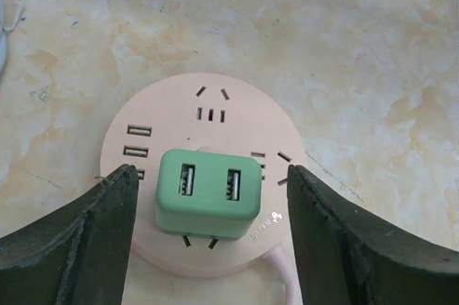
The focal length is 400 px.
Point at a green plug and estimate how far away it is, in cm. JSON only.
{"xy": [209, 182], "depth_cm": 15.4}
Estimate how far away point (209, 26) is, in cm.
28.7
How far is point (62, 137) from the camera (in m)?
0.236
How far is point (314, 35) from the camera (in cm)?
29.5
